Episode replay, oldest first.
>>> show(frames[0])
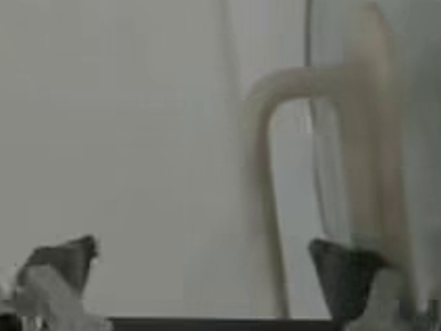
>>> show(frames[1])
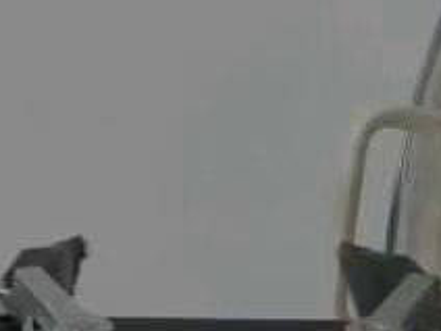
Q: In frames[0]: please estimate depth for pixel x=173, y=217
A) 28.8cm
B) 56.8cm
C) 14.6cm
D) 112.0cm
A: B
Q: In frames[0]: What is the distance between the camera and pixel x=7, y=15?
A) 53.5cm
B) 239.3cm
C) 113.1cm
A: A
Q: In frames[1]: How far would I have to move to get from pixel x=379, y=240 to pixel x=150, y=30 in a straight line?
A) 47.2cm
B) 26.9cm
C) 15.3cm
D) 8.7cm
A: B
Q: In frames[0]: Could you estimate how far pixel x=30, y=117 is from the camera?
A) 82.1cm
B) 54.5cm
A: B
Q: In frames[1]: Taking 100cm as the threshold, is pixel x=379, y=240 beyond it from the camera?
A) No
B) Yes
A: A
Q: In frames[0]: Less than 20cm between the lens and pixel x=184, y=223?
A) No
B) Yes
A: A
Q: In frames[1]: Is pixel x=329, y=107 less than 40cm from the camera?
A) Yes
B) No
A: B
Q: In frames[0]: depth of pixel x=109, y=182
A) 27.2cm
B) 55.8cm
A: B
